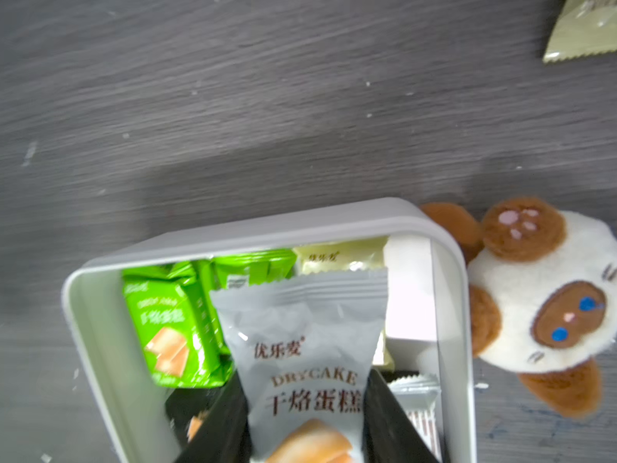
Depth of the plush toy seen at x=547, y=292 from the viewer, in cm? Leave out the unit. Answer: 10.4
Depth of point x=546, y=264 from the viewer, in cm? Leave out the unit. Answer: 10.3
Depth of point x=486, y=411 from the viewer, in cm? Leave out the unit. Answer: 15.9
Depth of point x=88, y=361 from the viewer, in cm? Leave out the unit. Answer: 13.4
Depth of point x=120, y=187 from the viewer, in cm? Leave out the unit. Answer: 18.2
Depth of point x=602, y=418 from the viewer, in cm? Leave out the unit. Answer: 14.4
